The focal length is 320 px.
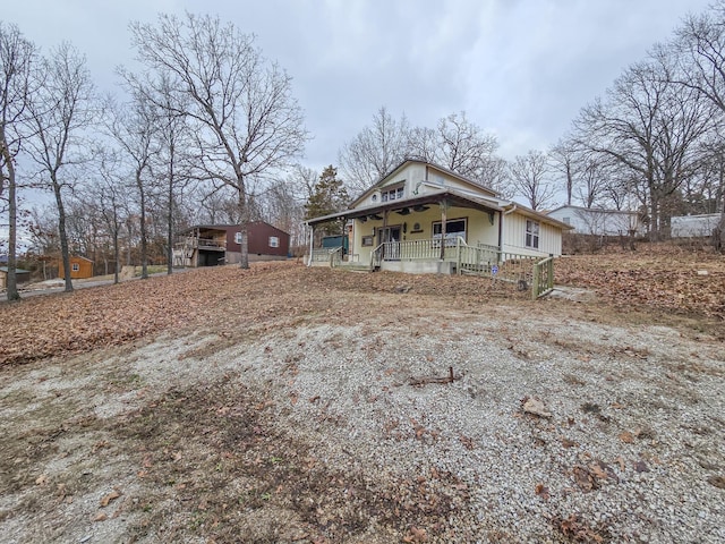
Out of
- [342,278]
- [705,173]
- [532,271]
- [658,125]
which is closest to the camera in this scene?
[532,271]

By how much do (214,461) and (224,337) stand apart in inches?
144

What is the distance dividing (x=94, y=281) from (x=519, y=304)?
30626mm

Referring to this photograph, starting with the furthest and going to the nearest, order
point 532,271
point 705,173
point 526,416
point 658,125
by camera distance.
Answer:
point 658,125, point 705,173, point 532,271, point 526,416

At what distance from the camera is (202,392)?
4.21 metres

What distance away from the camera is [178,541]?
6.61 ft

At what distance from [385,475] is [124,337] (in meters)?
7.04

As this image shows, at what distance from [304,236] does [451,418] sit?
144 ft

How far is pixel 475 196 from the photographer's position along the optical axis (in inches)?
582

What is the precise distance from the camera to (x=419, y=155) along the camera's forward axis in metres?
32.8

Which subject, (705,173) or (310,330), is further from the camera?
(705,173)

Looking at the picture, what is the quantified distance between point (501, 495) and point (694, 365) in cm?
341

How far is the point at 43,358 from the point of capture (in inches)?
240

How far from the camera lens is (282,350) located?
5.16 meters

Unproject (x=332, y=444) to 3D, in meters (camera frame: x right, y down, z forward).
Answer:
(-0.28, 1.61, 2.96)

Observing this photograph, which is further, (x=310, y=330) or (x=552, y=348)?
(x=310, y=330)

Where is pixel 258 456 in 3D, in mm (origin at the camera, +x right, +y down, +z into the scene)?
(-939, 1667, 2877)

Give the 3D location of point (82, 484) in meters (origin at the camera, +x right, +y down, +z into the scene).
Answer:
(-2.29, 1.74, 2.60)

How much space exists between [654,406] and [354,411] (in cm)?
294

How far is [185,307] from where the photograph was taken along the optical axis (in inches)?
372

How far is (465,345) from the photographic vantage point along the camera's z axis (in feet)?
15.3

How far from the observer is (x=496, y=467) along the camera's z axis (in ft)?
8.32
